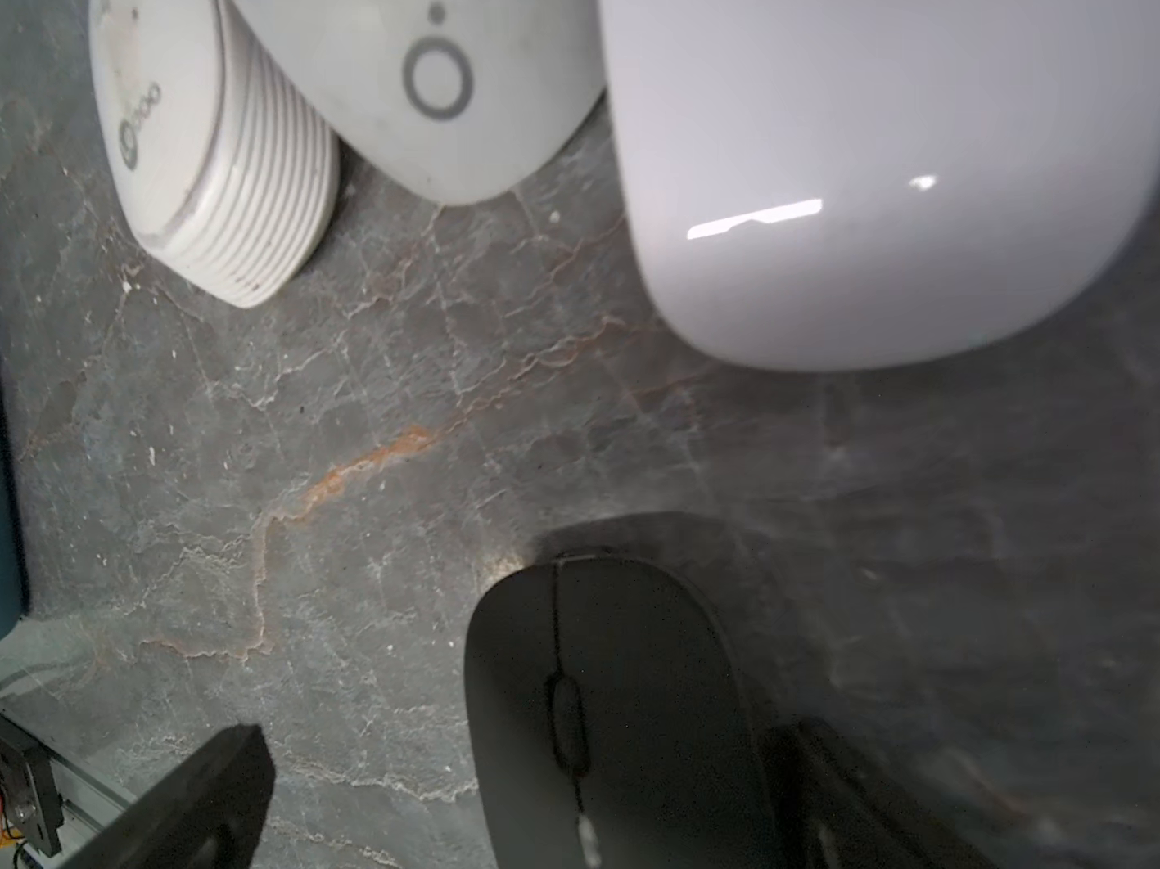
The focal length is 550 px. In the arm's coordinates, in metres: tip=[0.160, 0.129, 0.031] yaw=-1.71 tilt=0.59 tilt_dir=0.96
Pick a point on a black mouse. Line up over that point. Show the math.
Black mouse: at (600, 651)
Spot straight below the gripper: (545, 746)
Error right in the image ≈ 0.008 m
Error up in the image ≈ 0.019 m
Image right, in the arm's axes = (cos(yaw), sin(yaw)) = (cos(-1.71), sin(-1.71)) = (-0.139, -0.990)
Image up, in the arm's axes = (-sin(yaw), cos(yaw)) = (0.990, -0.139)
Move = error right · image right + error up · image up = 0.008 · (-0.139, -0.990) + 0.019 · (0.990, -0.139) = (0.018, -0.011) m
Target = tip + move = (0.160, 0.129) + (0.018, -0.011) = (0.178, 0.118) m
Distance to move = √(0.018² + (-0.011)²) = 0.021 m
Lined up to begin with (within 0.02 m)? 0.021 ≥ 0.02, so no
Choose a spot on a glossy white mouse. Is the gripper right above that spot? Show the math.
Glossy white mouse: at (881, 168)
Spot straight below the gripper: (545, 746)
Error right in the image ≈ 0.042 m
Error up in the image ≈ 0.087 m
Image right, in the arm's axes = (cos(yaw), sin(yaw)) = (cos(-1.71), sin(-1.71)) = (-0.139, -0.990)
Image up, in the arm's axes = (-sin(yaw), cos(yaw)) = (0.990, -0.139)
Move = error right · image right + error up · image up = 0.042 · (-0.139, -0.990) + 0.087 · (0.990, -0.139) = (0.080, -0.054) m
Target = tip + move = (0.160, 0.129) + (0.080, -0.054) = (0.240, 0.075) m
Distance to move = √(0.080² + (-0.054)²) = 0.097 m
Lined up (within 0.02 m)? 0.097 ≥ 0.02, so no
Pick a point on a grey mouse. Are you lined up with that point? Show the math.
Grey mouse: at (421, 74)
Spot straight below the gripper: (545, 746)
Error right in the image ≈ -0.023 m
Error up in the image ≈ 0.108 m
Image right, in the arm's axes = (cos(yaw), sin(yaw)) = (cos(-1.71), sin(-1.71)) = (-0.139, -0.990)
Image up, in the arm's axes = (-sin(yaw), cos(yaw)) = (0.990, -0.139)
Move = error right · image right + error up · image up = -0.023 · (-0.139, -0.990) + 0.108 · (0.990, -0.139) = (0.110, 0.008) m
Target = tip + move = (0.160, 0.129) + (0.110, 0.008) = (0.270, 0.137) m
Distance to move = √(0.110² + 0.008²) = 0.110 m
Lined up (within 0.02 m)? 0.110 ≥ 0.02, so no
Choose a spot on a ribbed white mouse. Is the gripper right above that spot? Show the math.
Ribbed white mouse: at (208, 150)
Spot straight below the gripper: (545, 746)
Error right in the image ≈ -0.076 m
Error up in the image ≈ 0.103 m
Image right, in the arm's axes = (cos(yaw), sin(yaw)) = (cos(-1.71), sin(-1.71)) = (-0.139, -0.990)
Image up, in the arm's axes = (-sin(yaw), cos(yaw)) = (0.990, -0.139)
Move = error right · image right + error up · image up = -0.076 · (-0.139, -0.990) + 0.103 · (0.990, -0.139) = (0.113, 0.061) m
Target = tip + move = (0.160, 0.129) + (0.113, 0.061) = (0.273, 0.190) m
Distance to move = √(0.113² + 0.061²) = 0.128 m
Lined up (within 0.02 m)? 0.128 ≥ 0.02, so no
